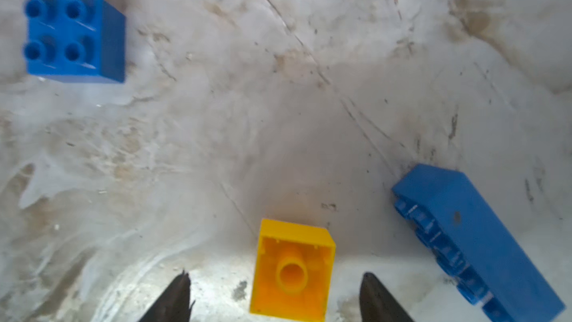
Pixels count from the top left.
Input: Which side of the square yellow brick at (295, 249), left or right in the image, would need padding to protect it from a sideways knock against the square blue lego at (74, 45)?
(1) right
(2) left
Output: (2) left
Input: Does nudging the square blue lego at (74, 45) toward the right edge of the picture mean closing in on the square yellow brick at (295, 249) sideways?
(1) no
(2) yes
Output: (2) yes
